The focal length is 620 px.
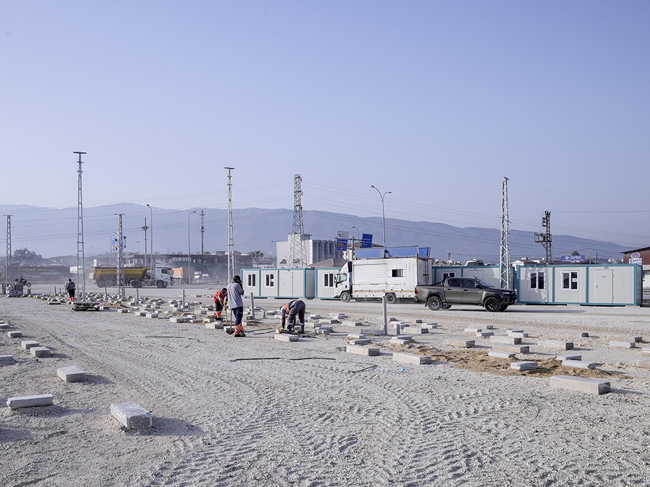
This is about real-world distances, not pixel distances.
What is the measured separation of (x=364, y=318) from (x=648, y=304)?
687 inches

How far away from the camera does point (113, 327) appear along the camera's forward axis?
791 inches

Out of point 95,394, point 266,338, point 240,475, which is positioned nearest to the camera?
point 240,475

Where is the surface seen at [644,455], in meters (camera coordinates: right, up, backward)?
(2.97, -1.98, -6.05)

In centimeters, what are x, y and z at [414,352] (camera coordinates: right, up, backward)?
(192, -234, -1361)

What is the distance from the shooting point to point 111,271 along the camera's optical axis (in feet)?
242

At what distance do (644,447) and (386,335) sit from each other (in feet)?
37.5

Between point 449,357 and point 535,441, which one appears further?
point 449,357

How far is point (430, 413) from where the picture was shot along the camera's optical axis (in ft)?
25.2

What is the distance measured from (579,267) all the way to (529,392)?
26.9 metres

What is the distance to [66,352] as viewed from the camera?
1344 centimetres

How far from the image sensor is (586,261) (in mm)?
80109

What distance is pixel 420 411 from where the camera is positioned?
306 inches

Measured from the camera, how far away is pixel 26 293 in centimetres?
5568

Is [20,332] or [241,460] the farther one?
[20,332]

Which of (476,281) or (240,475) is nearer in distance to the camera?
(240,475)

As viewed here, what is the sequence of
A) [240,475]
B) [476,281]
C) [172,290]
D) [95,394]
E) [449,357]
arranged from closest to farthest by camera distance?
[240,475]
[95,394]
[449,357]
[476,281]
[172,290]

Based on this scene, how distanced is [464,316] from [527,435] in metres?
19.8

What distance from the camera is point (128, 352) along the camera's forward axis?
1338cm

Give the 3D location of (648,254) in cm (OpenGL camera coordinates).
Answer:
(3449, -120, -6922)

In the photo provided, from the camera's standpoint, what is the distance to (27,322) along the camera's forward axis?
71.2ft

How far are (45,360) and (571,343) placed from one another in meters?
11.4

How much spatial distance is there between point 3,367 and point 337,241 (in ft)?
201
